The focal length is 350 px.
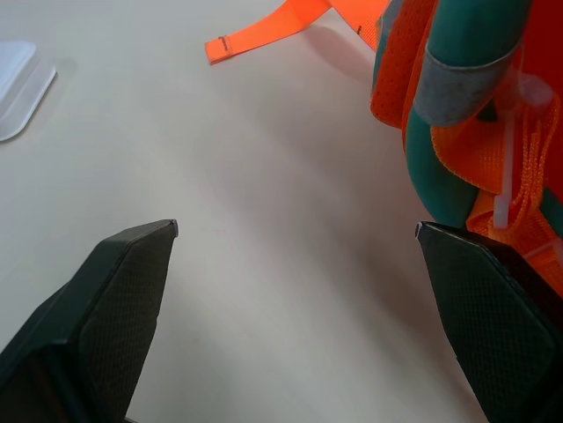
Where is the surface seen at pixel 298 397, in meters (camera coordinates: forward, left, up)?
(0.136, -0.009, -0.073)

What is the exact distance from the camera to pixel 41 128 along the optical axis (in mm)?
241

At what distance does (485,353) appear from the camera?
6.8cm

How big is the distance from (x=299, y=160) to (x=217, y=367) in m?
0.12

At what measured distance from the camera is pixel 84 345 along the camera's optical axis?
0.181 ft

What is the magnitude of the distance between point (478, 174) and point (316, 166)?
0.11m

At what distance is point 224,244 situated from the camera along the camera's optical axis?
0.581 feet

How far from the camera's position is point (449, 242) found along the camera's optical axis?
0.272ft

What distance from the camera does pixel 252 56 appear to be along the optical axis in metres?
0.26

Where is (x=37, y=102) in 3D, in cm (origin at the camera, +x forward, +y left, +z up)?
(24.9, 17.4, 7.9)

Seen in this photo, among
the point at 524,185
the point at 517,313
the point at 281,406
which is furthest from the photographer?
the point at 281,406

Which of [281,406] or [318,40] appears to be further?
[318,40]

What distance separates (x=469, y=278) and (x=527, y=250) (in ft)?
0.10

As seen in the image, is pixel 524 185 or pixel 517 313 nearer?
pixel 517 313

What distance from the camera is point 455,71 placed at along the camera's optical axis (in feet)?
0.23

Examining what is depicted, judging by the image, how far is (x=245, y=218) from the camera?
185mm

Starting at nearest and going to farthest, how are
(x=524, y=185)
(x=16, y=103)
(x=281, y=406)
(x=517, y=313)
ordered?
(x=517, y=313)
(x=524, y=185)
(x=281, y=406)
(x=16, y=103)

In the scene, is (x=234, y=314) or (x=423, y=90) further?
(x=234, y=314)

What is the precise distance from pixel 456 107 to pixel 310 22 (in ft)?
0.72

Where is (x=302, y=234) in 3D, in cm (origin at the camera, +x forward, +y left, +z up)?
(17.6, -1.3, -1.2)

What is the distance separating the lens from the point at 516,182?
0.293 ft

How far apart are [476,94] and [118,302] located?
84mm

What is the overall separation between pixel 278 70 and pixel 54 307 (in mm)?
227
